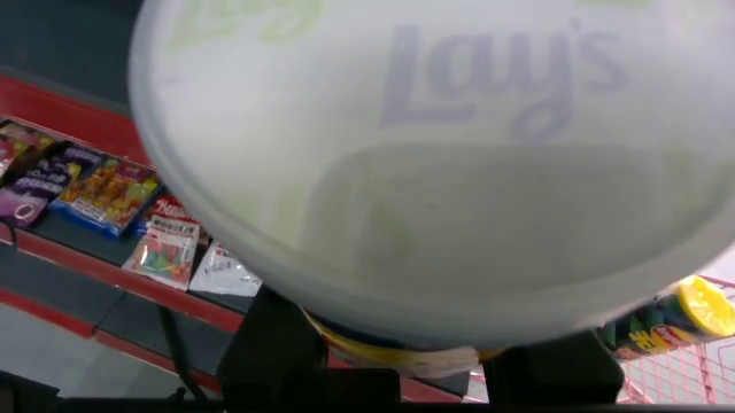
1. What's the z-distance of the yellow-lidded can from the camera (millimetres)? A rough figure will do. Digits only. It may not be in the frame, in which case answer N/A.
429
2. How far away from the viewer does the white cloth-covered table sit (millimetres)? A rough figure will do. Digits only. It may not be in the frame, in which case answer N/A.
N/A
3. I want to know how far the point at (208, 312) is from the camera. [millimetres] A rough figure will do. Digits only.
669
